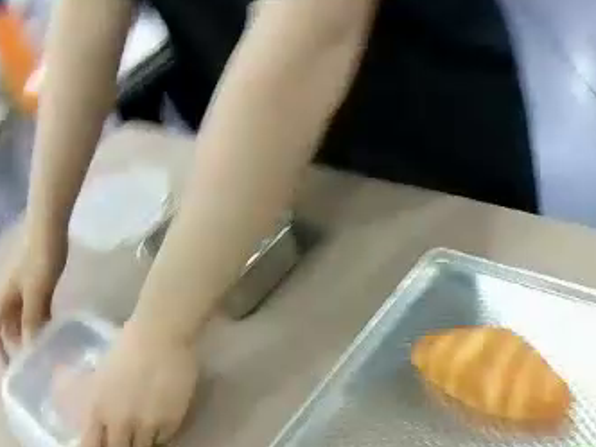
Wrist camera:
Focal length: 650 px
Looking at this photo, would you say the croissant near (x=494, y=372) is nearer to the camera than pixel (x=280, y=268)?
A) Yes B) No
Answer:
A
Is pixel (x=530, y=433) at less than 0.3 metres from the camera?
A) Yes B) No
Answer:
B
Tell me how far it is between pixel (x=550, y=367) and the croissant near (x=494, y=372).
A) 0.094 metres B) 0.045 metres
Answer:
B
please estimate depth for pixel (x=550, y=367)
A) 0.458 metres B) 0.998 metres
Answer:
A
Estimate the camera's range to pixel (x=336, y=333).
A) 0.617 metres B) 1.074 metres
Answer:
A
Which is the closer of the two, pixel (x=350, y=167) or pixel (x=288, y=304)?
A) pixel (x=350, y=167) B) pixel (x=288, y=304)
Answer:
B
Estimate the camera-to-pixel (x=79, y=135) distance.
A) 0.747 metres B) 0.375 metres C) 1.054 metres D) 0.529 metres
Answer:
A
